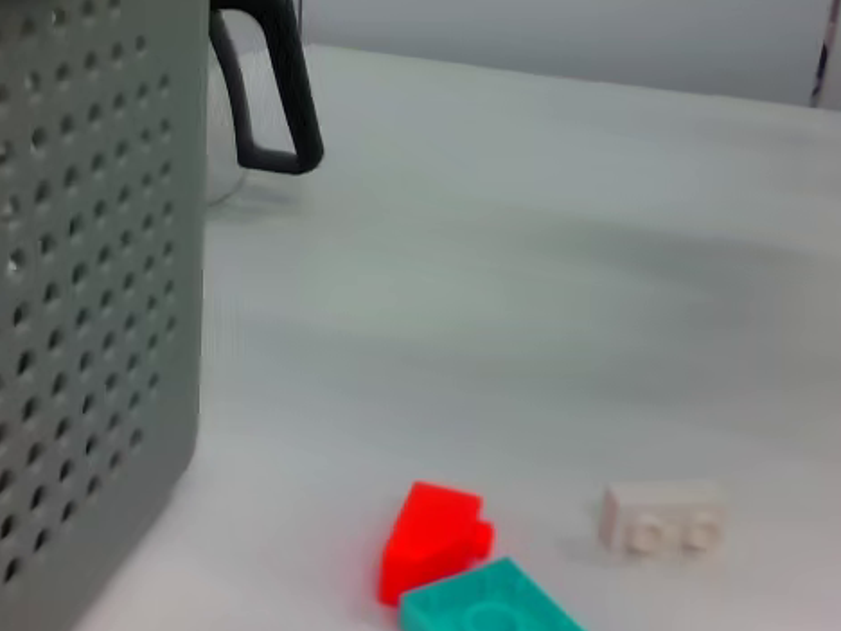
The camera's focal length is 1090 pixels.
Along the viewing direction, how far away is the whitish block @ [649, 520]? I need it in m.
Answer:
0.289 m
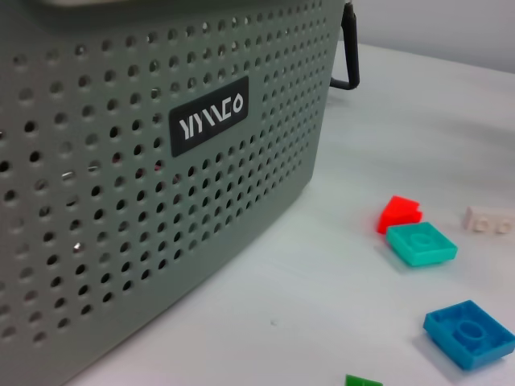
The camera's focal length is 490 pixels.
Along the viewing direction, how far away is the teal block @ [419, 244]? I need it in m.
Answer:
0.311 m
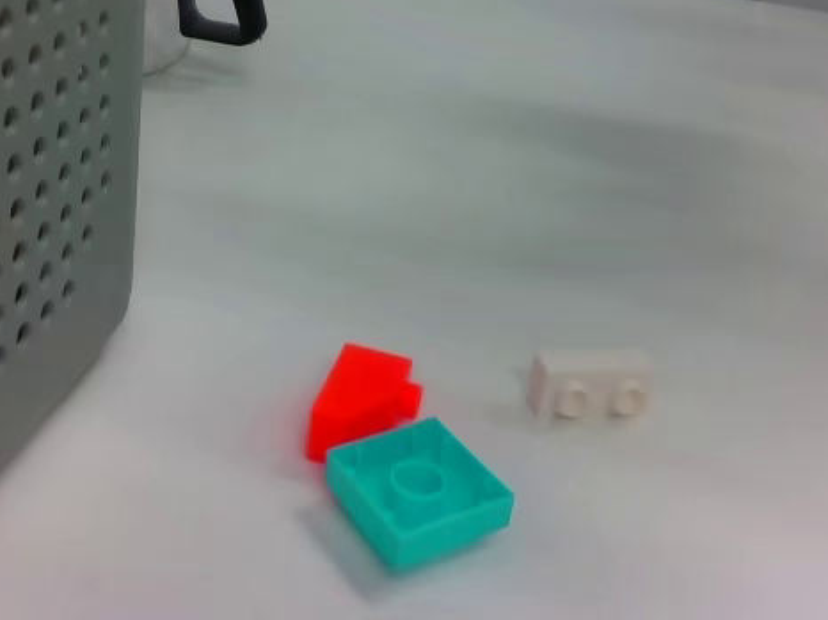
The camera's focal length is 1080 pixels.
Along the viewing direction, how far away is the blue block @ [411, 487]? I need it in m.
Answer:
0.248 m
